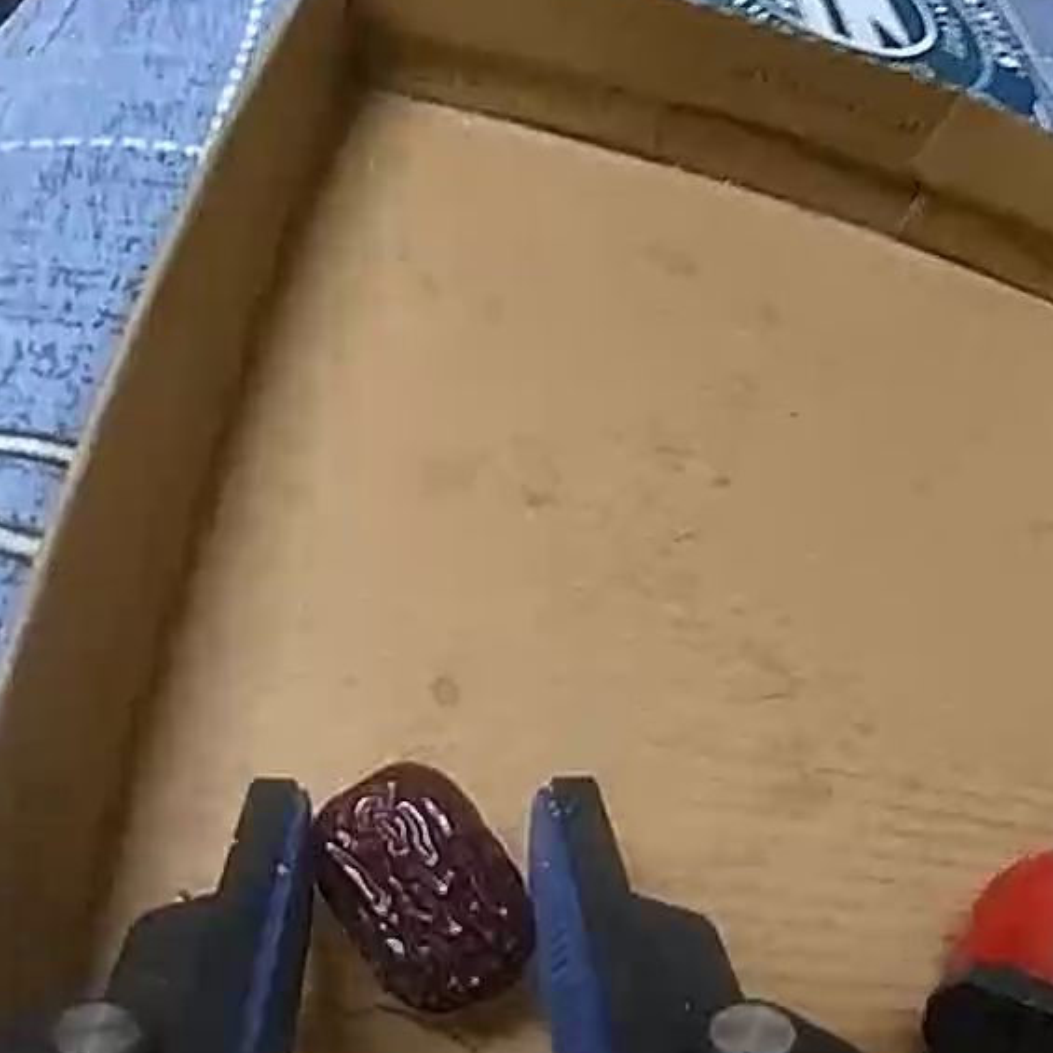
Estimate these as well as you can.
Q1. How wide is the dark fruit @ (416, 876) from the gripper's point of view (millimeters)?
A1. roughly 18mm

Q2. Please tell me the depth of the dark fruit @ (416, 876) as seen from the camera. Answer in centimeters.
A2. roughly 11.5cm

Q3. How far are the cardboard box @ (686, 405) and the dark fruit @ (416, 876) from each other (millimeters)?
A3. roughly 102mm

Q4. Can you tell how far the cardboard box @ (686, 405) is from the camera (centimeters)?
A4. roughly 18.8cm

